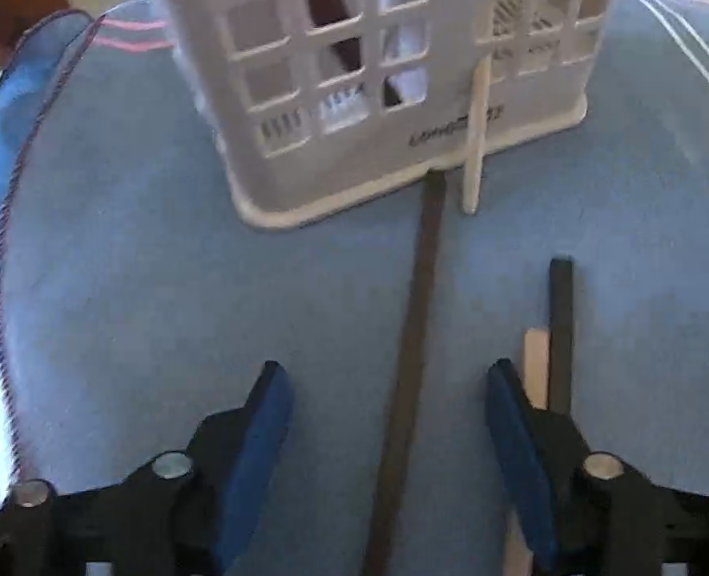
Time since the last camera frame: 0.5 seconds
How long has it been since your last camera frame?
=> It has been 0.5 seconds since my last camera frame.
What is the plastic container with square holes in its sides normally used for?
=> It is normally used for holding and storing small items.
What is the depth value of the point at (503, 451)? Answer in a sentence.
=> The range from the camera to the point at (503, 451) is 9.9 centimetres.
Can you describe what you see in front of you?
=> A white plastic basket with square holes sits on a blue cloth, with several pale and dark sticks around it and my two gripper jaws at the bottom of the view.
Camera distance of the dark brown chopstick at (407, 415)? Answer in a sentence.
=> From where the picture was taken, the dark brown chopstick at (407, 415) is about 12.2 centimetres away.
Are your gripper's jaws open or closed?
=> Your gripper's jaws are open, with a gap between them.
